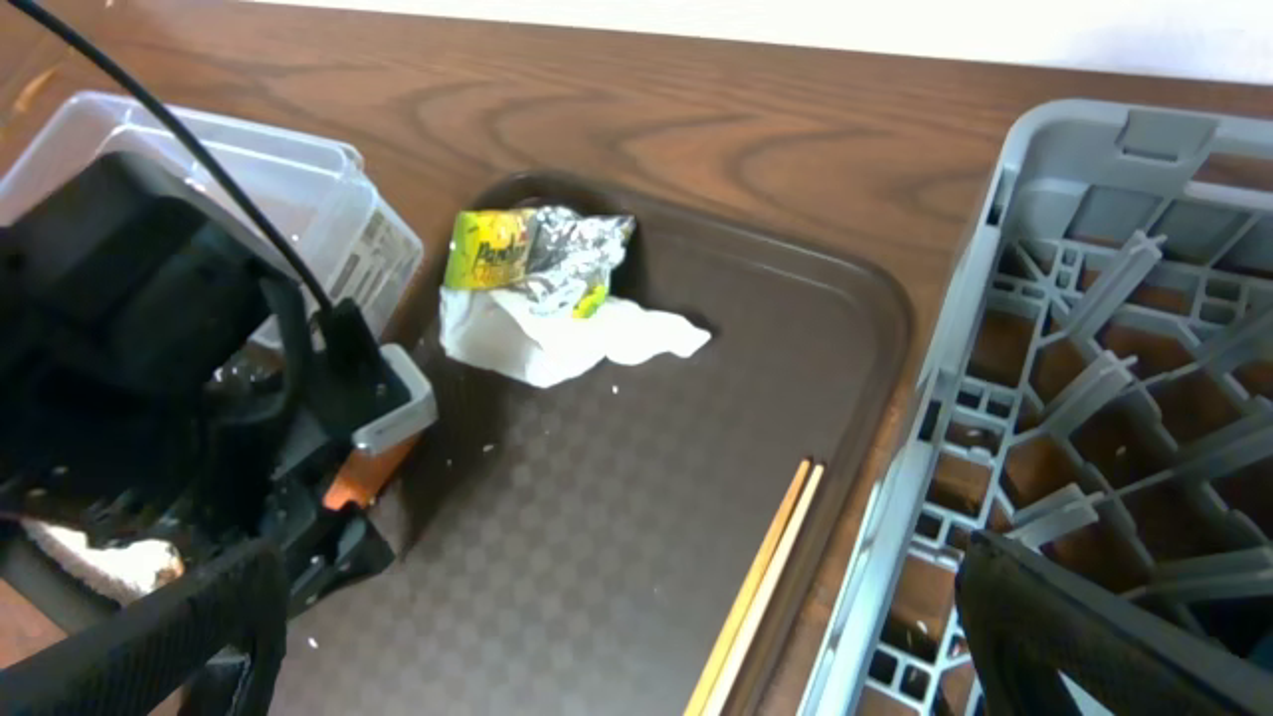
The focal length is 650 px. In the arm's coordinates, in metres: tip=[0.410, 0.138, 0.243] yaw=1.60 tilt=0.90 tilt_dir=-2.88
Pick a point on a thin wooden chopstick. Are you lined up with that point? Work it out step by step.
Thin wooden chopstick: at (752, 577)
Where the gripper would land, going straight down: (774, 634)
Gap right in the picture ≈ -0.008 m
Gap up in the picture ≈ 0.025 m
Picture right, in the arm's axes = (cos(yaw), sin(yaw)) = (cos(1.60), sin(1.60)) = (-0.029, 1.000)
Picture up, in the arm's axes = (-sin(yaw), cos(yaw)) = (-1.000, -0.029)
Move = gap right × picture right + gap up × picture up = -0.008 × (-0.029, 1.000) + 0.025 × (-1.000, -0.029) = (-0.025, -0.009) m
New position = tip + move = (0.410, 0.138) + (-0.025, -0.009) = (0.385, 0.129) m
Length of the move = √((-0.025)² + (-0.009)²) = 0.027 m
Lined up (within 0.02 m)? 0.027 ≥ 0.02, so no
